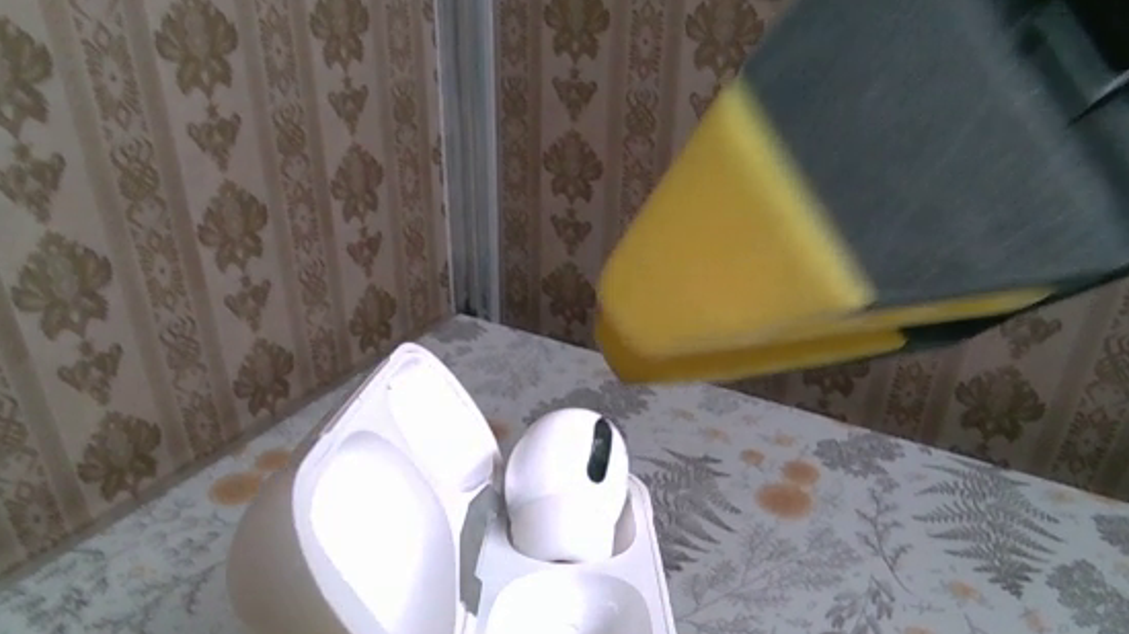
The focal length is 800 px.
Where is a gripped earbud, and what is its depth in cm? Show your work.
Pixel: (567, 468)
Endpoints: (503, 485), (627, 485)
Span in pixels = 627 - 503 = 124 px
True span ~ 1.5 cm
Depth = focal length * true span / span in pixels = 800 * 1.5 / 124 = 9.7 cm
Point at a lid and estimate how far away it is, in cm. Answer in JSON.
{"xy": [343, 565], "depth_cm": 6.0}
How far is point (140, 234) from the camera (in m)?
0.57
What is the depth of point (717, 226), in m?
0.11
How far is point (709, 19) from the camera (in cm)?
66.2
